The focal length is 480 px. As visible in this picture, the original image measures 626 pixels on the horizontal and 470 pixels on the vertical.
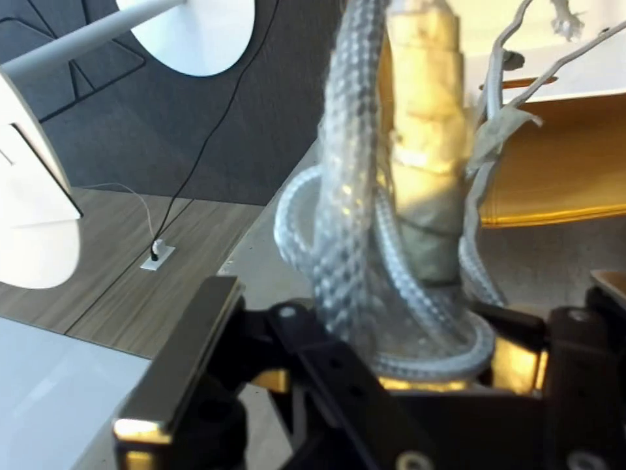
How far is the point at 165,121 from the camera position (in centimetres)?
199.4

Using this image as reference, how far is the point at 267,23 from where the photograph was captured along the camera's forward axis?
1.550 m

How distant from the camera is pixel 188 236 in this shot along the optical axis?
6.623 ft

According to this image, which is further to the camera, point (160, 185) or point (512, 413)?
point (160, 185)

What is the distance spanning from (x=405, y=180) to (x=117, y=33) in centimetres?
153.3

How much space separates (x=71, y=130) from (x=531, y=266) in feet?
7.199

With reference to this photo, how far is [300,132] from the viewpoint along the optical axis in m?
1.766

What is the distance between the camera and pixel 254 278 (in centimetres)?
86.7

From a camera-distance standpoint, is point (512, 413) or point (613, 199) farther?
point (613, 199)

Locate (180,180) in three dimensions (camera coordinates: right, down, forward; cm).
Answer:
(-60.3, -24.9, 217.0)

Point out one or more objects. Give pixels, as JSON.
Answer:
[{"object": "pale rope", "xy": [353, 161]}]

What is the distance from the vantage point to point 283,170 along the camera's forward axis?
1911 mm

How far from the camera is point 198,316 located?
11.9 cm

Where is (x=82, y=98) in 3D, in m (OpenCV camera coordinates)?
(-1.015, -0.599, 2.085)

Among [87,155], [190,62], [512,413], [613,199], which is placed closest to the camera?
[512,413]

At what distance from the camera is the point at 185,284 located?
1798 millimetres

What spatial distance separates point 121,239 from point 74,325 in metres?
0.477

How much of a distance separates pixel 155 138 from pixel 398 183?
2.108 metres
